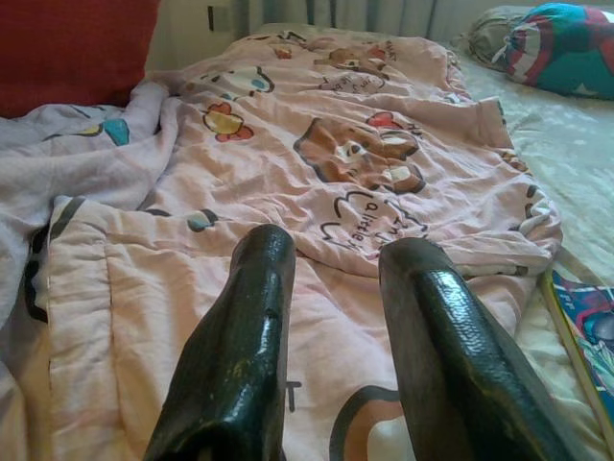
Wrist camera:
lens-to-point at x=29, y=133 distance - 0.41 metres
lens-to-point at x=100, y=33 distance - 0.58 metres
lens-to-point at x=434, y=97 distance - 0.83 metres
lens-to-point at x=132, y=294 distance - 0.31 metres
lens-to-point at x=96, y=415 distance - 0.26 metres
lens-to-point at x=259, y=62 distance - 0.87 metres
